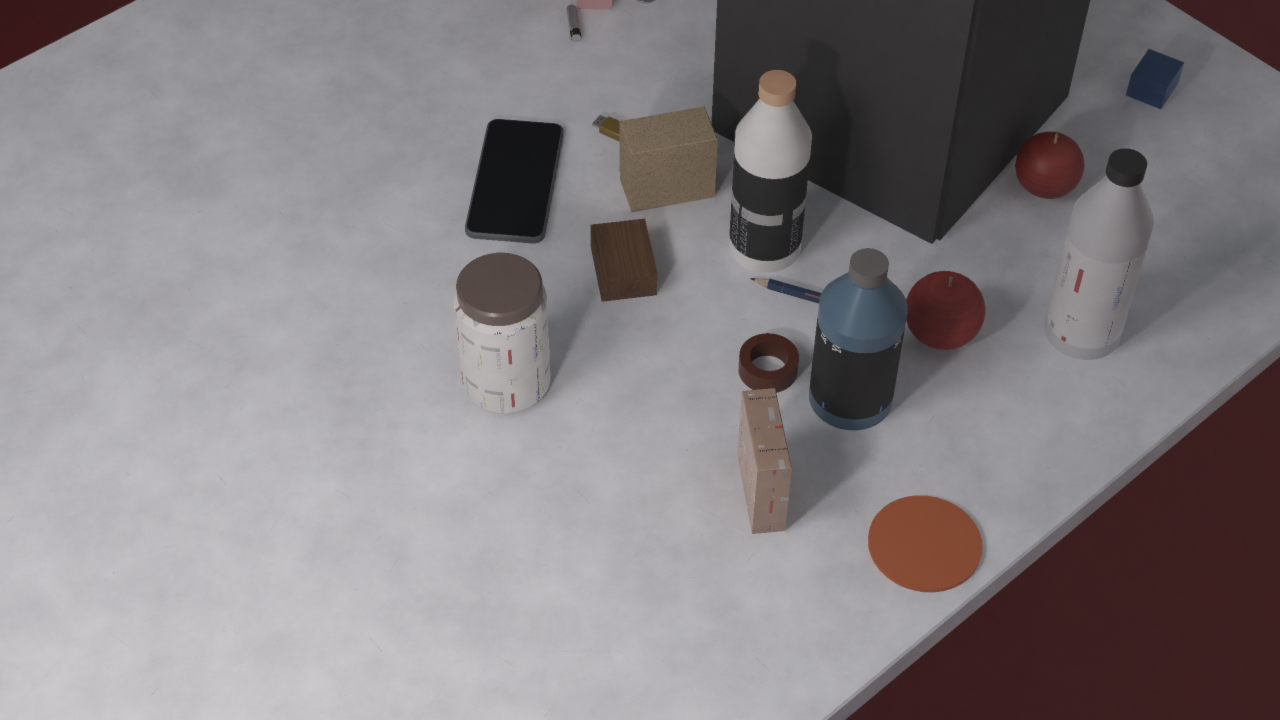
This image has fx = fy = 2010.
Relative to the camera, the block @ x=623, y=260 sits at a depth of 174 centimetres.
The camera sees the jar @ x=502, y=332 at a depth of 158 centimetres.
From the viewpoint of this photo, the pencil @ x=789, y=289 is 174 centimetres away.
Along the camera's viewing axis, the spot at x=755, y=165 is 167 centimetres out.
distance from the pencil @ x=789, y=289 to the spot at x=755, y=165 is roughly 13 centimetres
